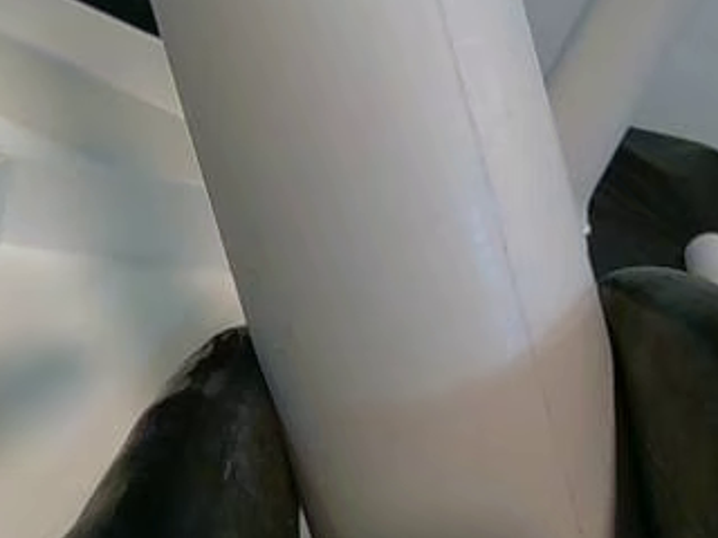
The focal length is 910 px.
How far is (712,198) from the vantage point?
0.52 metres

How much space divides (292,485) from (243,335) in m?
0.02

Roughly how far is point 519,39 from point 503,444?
36mm

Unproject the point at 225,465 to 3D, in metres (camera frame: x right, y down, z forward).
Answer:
(-0.011, 0.015, 0.072)

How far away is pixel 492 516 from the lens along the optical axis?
77 mm

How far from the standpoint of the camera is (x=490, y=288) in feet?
0.25

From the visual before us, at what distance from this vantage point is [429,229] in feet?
0.25

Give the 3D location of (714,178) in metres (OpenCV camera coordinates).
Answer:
(0.207, -0.053, 0.525)

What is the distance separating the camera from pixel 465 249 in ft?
0.25

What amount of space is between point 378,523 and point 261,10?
45mm

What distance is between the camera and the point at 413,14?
2.89 inches

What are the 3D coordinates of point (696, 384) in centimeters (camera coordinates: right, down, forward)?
(2.7, 0.9, 7.2)

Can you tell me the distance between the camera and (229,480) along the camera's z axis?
0.07 metres

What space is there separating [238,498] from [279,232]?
0.88 inches

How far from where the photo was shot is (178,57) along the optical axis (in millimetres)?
79

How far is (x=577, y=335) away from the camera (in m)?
0.08

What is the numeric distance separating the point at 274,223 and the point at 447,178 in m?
0.01
